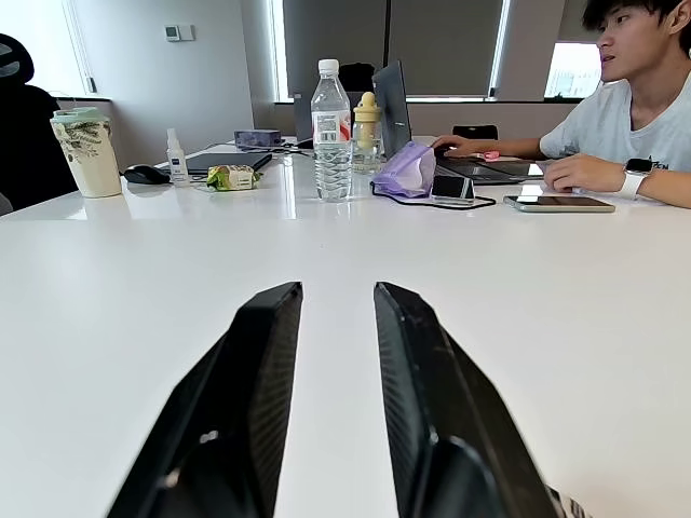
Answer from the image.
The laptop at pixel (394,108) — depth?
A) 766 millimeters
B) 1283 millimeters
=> A) 766 millimeters
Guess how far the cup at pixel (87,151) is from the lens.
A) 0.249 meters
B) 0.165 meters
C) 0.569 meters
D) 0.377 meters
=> C) 0.569 meters
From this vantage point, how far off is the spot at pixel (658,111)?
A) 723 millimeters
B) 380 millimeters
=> A) 723 millimeters
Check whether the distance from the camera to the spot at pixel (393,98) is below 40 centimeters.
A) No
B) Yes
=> A) No
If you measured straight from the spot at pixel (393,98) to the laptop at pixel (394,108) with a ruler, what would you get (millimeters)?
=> 22 millimeters
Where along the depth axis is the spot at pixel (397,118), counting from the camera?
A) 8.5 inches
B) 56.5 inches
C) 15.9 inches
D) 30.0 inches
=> D) 30.0 inches
